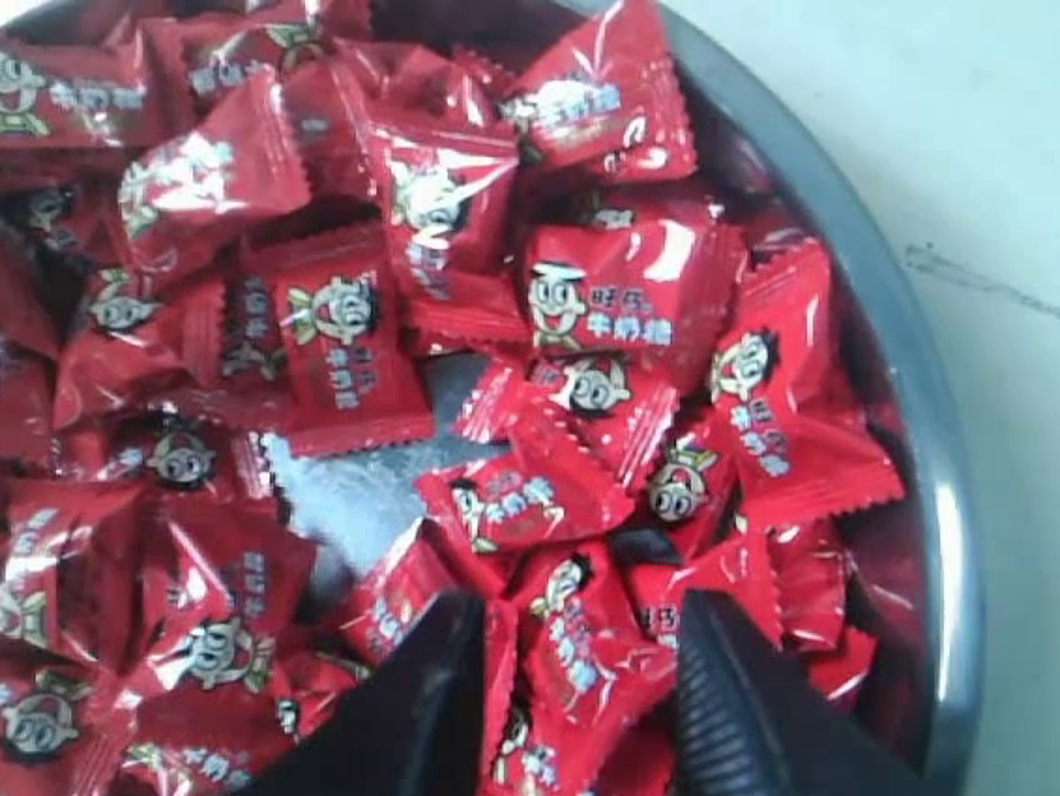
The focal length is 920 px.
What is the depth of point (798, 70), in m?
0.187
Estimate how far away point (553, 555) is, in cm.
17.1
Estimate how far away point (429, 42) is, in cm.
17.7
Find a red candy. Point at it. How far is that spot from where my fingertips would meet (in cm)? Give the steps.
Where the fingertips would meet: pixel (582, 655), depth ≈ 12.0 cm
Red candy: pixel (191, 195), depth ≈ 15.8 cm
Ahead = object depth − fingertip depth = 15.8 − 12.0 = 3.8 cm
Right of the fingertips ≈ -6.7 cm
Down from the fingertips ≈ -6.8 cm
Distance = √(ahead² + right² + down²) = √(3.8² + (-6.7)² + (-6.8)²) = 10.3 cm
